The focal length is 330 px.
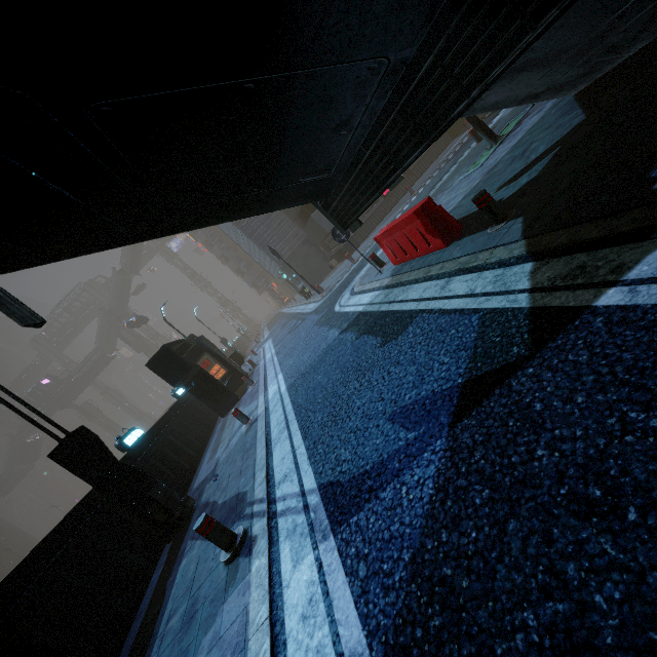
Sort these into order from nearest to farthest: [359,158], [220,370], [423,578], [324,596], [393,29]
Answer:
[423,578], [393,29], [324,596], [359,158], [220,370]

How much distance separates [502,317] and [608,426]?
1.65 m

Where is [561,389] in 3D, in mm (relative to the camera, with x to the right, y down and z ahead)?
(1552, 408, 2193)

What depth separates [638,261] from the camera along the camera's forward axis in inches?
96.4

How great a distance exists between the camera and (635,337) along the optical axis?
204 centimetres

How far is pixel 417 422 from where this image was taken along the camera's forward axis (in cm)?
318

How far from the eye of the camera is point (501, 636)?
1.52 metres

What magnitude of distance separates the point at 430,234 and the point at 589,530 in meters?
5.60

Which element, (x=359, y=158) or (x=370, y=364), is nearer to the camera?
(x=359, y=158)

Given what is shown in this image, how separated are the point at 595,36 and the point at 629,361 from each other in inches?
225

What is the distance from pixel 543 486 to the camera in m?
1.85

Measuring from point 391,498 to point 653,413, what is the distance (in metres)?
1.83

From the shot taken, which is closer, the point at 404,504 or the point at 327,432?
the point at 404,504

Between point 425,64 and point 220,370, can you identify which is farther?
point 220,370

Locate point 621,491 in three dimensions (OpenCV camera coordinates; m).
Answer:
(1.39, 0.77, 1.55)

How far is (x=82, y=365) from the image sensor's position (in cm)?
5466

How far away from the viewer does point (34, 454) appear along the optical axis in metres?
55.8

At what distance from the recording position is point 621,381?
1917 mm

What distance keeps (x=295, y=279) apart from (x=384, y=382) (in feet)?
75.2

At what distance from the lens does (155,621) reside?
186 inches

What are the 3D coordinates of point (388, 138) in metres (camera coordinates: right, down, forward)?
(0.66, -2.08, 3.59)

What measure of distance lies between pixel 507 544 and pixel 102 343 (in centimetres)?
6690

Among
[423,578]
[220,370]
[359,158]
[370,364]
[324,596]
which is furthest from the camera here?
[220,370]
